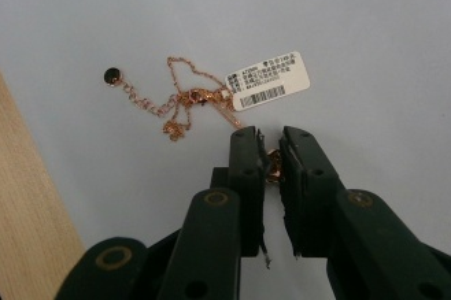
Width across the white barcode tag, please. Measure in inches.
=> It's about 0.6 inches across.
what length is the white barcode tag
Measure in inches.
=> 1.2 inches end to end.
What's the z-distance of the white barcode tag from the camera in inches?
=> The depth is 4.5 inches.
